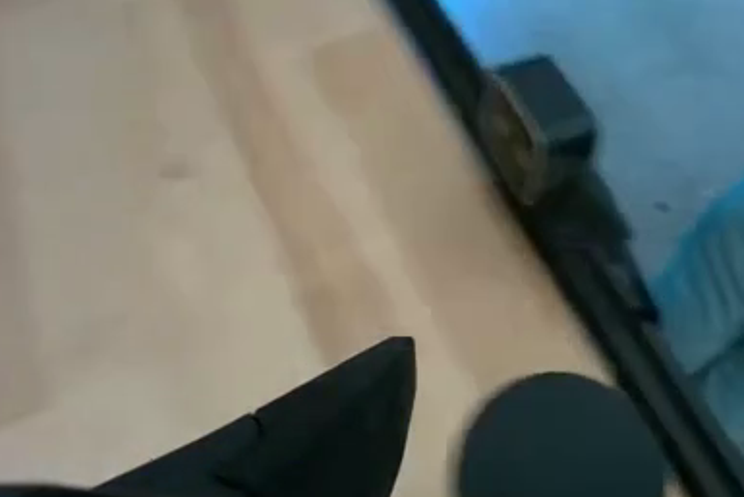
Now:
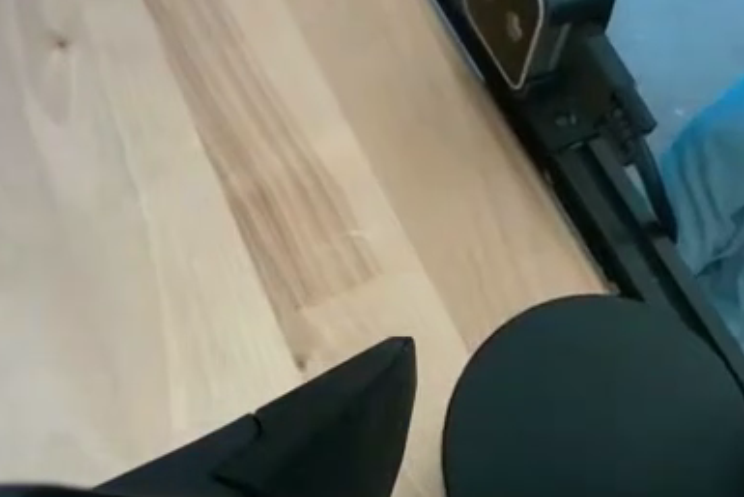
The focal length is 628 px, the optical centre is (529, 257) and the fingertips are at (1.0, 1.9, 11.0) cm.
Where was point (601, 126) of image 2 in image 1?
[593, 234]
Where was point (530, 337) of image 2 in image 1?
[529, 397]
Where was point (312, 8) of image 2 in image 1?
[366, 142]
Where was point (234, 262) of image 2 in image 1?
[303, 350]
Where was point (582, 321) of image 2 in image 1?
[570, 390]
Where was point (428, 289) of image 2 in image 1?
[451, 364]
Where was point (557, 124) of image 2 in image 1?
[560, 231]
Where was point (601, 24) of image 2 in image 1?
[584, 157]
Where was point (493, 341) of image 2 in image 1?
[500, 399]
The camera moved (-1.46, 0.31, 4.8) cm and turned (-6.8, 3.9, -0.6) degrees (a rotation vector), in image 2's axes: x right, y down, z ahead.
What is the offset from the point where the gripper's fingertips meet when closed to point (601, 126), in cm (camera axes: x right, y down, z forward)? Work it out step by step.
Same point in image 1: (593, 234)
Lens distortion: small
With the camera's turn undone = (593, 234) rotated by (6.8, -3.9, 0.6) degrees = (551, 159)
Shift in x = 551 - 601 = -50 px
Pixels from centre = 551 - 529 = 22 px
Depth = (focal length × move right - pixels from centre × move ahead) / shift = (628 × (-1.46) - 22 × 4.8) / (-50) = (-916.88 - 105.6) / (-50) = -1022.48 / (-50) = 20.4 cm
Right of the camera = (x - centre x) × depth / focal length = (601 - 529) × 20.4 / 628 = 2.3 cm
Down from the camera = (y - centre y) × depth / focal length = (126 - 257) × 20.4 / 628 = -4.3 cm
Offset = (right, down, depth) - fingertips = (2.3, -4.3, 20.4) - (1.0, 1.9, 11.0) = (1.3, -6.2, 9.4) cm
Between the fingers? no
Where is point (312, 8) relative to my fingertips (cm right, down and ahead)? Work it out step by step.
Same point in image 1: (366, 142)
Lens distortion: small
With the camera's turn undone = (366, 142) rotated by (6.8, -3.9, 0.6) degrees = (315, 58)
Shift in y = 58 - 8 = 50 px
Pixels from centre = 58 - 257 = -199 px
Depth = (focal length × move down - pixels from centre × move ahead) / shift = (628 × 0.31 - (-199) × 4.8) / 50 = (194.68 - (-955.2)) / 50 = 1149.88 / 50 = 23.0 cm
Right of the camera = (x - centre x) × depth / focal length = (312 - 529) × 23.0 / 628 = -7.9 cm
Down from the camera = (y - centre y) × depth / focal length = (8 - 257) × 23.0 / 628 = -9.1 cm
Offset = (right, down, depth) - fingertips = (-7.9, -9.1, 23.0) - (1.0, 1.9, 11.0) = (-8.9, -11.0, 12.0) cm
Between the fingers? no
